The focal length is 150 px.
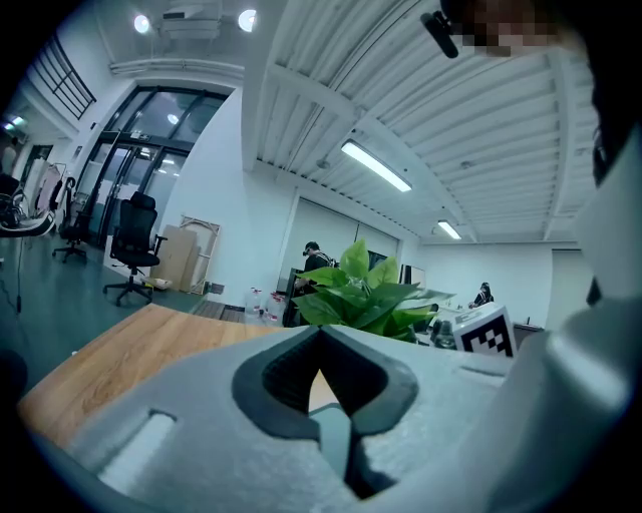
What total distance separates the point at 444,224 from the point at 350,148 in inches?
98.48

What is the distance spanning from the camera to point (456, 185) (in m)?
1.87

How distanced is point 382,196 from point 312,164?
1607 millimetres

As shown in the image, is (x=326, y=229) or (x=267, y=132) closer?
(x=267, y=132)

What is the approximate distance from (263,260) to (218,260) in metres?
0.82

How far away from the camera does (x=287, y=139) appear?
196.6 centimetres

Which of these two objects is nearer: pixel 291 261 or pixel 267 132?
pixel 267 132

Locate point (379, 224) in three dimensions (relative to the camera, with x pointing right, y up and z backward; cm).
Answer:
(161.8, 83.0, -401.6)

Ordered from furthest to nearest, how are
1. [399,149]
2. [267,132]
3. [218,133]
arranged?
[218,133] > [267,132] > [399,149]

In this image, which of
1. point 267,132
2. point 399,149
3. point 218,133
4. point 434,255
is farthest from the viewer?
point 434,255

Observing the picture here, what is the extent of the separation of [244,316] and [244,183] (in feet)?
7.98

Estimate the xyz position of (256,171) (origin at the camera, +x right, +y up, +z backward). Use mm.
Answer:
(-1283, 1639, -2639)

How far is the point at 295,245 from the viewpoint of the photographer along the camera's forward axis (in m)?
3.17

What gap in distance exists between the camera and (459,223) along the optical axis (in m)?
2.92

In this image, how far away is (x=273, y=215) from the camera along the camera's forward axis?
2.85 meters

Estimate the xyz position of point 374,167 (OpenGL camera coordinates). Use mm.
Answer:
(673, 1103, -1708)

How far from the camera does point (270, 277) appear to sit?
9.338ft

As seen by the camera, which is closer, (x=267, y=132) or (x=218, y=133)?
(x=267, y=132)

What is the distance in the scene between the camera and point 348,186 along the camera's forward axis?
2.99m

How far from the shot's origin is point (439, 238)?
417.8cm

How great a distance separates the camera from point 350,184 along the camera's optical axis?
2.89 meters

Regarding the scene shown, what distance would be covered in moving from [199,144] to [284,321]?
12.253 feet

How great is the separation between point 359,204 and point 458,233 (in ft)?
8.27
